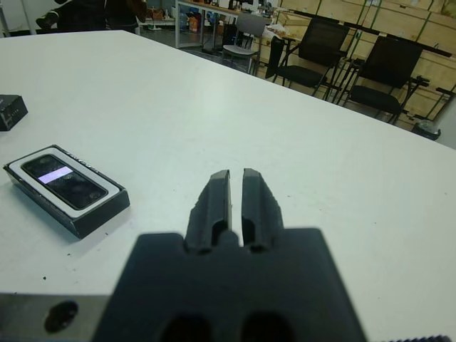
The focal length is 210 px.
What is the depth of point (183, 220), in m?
0.20
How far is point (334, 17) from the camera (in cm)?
204.7
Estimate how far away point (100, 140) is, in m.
0.27
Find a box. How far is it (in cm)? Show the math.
Location: (43, 189)
Edges: (46, 210), (85, 163)
Size in the image = √((85 − 46)² + (210 − 163)²) = 61 px
True size ≈ 5.3 cm
Distance from the camera = focal length × true size ÷ size in the image = 210 × 5.3 ÷ 61 = 18.2 cm
